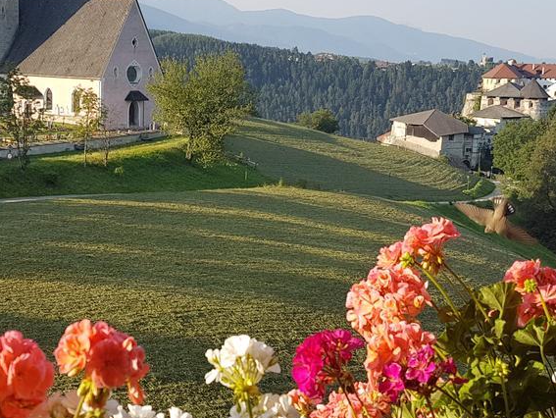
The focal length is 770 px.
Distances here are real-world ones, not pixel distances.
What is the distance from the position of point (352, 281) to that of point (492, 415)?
1104cm

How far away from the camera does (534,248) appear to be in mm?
31805

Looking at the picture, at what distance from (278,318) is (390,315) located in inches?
323

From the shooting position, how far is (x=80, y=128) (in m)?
28.9

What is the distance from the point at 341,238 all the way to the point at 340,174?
2397 cm

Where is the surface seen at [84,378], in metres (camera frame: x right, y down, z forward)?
(-0.44, 0.38, 1.71)

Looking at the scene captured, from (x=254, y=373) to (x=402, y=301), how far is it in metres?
0.78

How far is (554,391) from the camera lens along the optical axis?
268 centimetres

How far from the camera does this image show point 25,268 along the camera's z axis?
12730 millimetres

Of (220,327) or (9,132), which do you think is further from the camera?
(9,132)

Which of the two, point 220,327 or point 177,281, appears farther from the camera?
point 177,281

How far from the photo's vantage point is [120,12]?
3654 cm

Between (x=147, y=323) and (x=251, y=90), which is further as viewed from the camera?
(x=251, y=90)

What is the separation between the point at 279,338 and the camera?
9.95 meters

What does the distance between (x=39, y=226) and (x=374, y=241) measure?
25.1 feet

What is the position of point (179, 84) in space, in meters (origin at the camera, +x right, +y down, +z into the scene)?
(-3.98, -5.02, 30.92)

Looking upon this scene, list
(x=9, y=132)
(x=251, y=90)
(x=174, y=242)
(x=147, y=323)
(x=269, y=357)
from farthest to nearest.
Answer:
(x=251, y=90)
(x=9, y=132)
(x=174, y=242)
(x=147, y=323)
(x=269, y=357)

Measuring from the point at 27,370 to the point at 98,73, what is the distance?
34.8 metres

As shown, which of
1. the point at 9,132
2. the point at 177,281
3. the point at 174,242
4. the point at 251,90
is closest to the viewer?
the point at 177,281

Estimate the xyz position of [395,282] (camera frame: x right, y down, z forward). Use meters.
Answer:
(0.43, 0.27, 2.93)

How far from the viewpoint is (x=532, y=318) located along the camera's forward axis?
3063 millimetres

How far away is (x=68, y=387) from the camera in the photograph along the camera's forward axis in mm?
8315

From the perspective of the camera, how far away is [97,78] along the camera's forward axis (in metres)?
34.9
